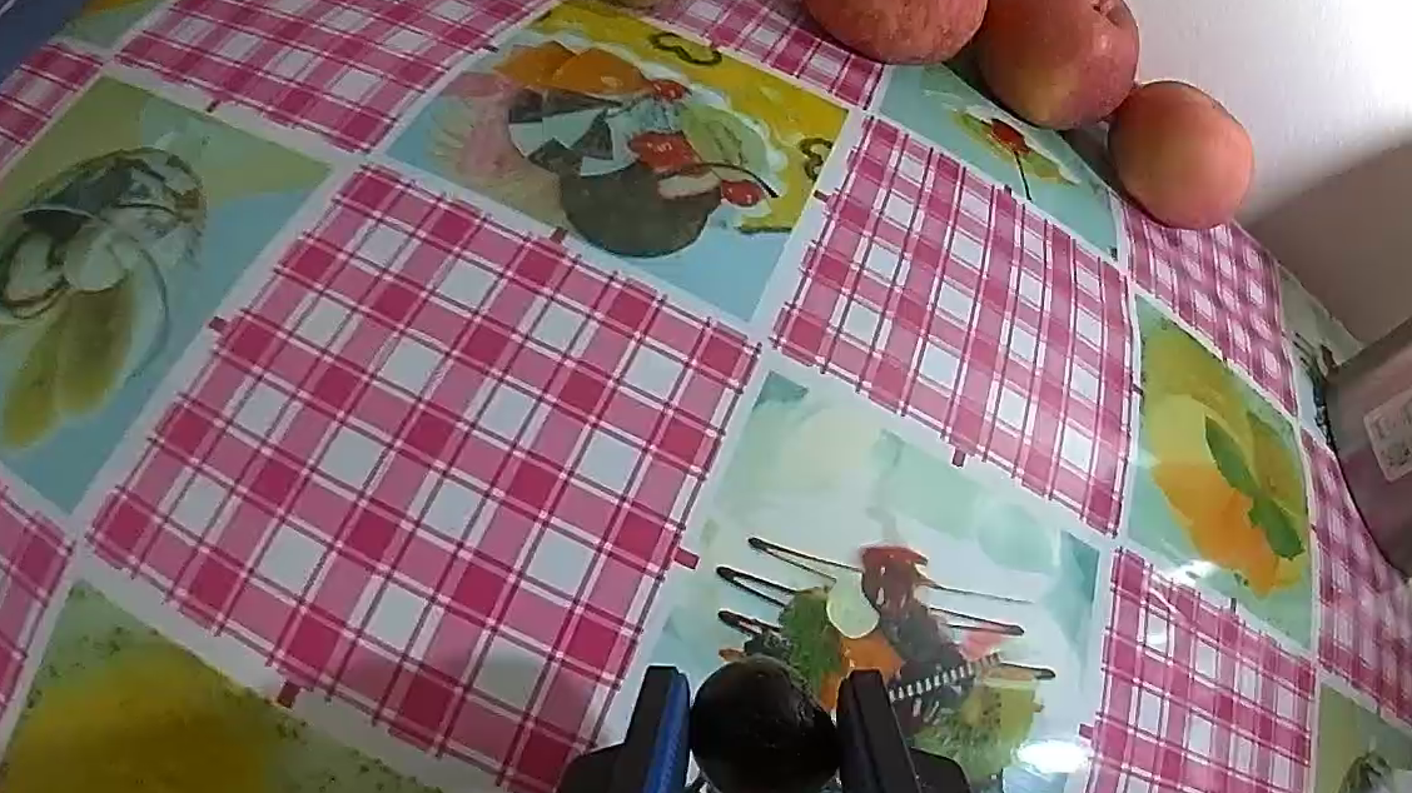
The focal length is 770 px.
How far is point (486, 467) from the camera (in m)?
0.158
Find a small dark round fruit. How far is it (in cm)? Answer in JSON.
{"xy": [765, 743], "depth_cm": 11.1}
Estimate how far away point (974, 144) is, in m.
0.271
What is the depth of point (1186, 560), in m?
0.223
